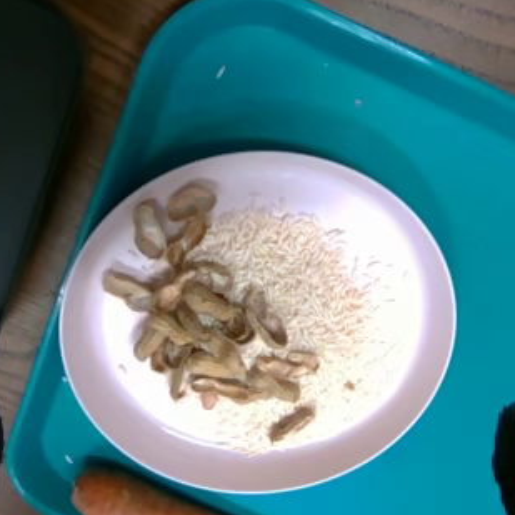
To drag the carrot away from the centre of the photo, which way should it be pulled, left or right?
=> left
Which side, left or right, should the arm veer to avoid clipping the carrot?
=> right
